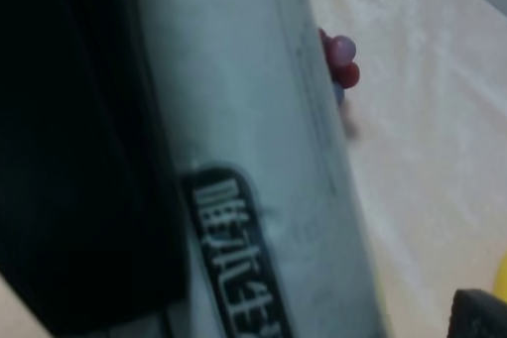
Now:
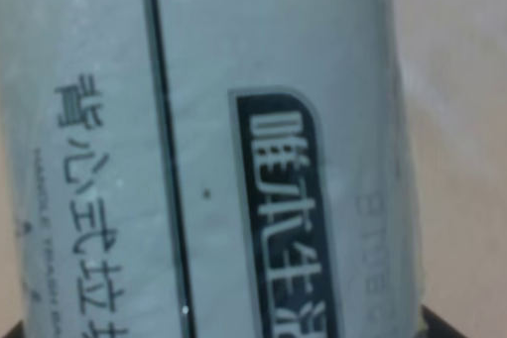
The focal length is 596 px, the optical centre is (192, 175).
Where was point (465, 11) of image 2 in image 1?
[434, 175]
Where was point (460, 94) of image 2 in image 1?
[420, 244]
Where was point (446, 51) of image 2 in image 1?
[414, 205]
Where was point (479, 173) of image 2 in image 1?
[427, 317]
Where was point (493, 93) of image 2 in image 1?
[448, 250]
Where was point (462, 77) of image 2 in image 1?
[424, 230]
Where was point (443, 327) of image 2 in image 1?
on the gripper
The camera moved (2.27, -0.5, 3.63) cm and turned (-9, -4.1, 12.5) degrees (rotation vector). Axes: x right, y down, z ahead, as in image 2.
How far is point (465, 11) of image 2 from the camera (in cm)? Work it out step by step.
In image 1: (434, 175)
Lens distortion: small
With the camera's turn undone = (434, 175) rotated by (9, 4.1, -12.5) degrees = (474, 19)
Disparity in x = 474 − 465 = 9 px, too small to triangulate
Estimated depth ≈ 33.9 cm
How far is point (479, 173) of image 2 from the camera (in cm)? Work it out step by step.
In image 1: (427, 317)
Lens distortion: small
With the camera's turn undone = (427, 317) rotated by (9, 4.1, -12.5) degrees = (488, 165)
Disparity in x = 488 − 479 = 9 px, too small to triangulate
Estimated depth ≈ 30.9 cm
